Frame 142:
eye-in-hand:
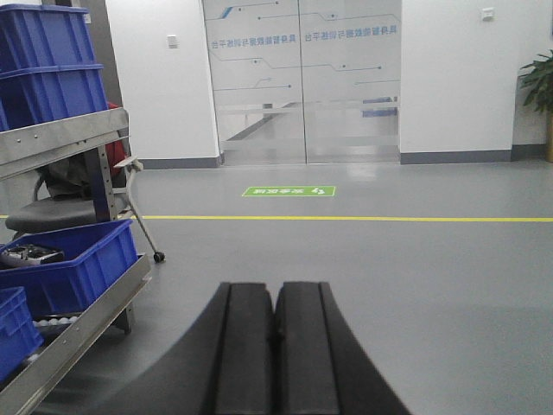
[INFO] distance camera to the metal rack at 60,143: 1.19 m.
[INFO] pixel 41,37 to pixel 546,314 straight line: 1.96 m.
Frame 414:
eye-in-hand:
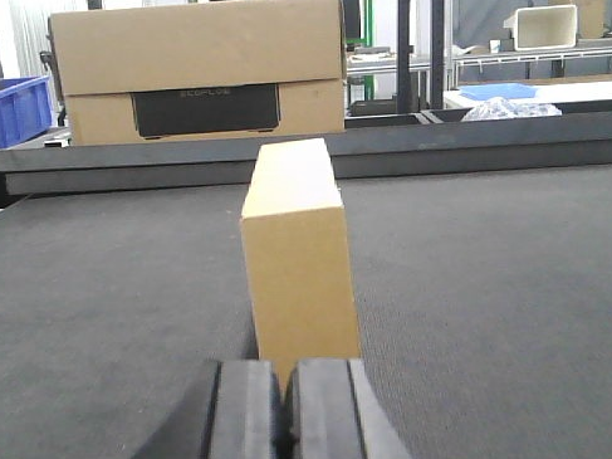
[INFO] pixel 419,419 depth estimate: 0.39 m.
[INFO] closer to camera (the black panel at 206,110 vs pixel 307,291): Pixel 307,291.
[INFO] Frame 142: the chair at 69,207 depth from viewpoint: 1.87 m.
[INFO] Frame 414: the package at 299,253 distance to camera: 0.31 m.
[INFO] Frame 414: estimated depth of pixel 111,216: 0.91 m.
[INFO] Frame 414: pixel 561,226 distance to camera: 0.73 m.
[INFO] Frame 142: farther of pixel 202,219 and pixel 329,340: Pixel 202,219.
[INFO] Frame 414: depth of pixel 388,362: 0.46 m.
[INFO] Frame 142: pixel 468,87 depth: 3.73 m.
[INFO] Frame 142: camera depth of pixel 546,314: 1.63 m.
